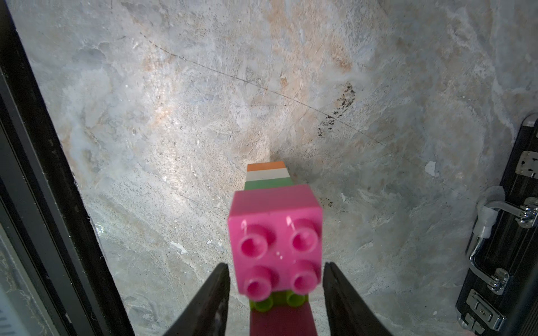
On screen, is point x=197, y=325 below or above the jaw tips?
below
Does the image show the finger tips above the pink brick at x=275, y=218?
no
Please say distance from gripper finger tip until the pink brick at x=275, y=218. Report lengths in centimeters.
4.3
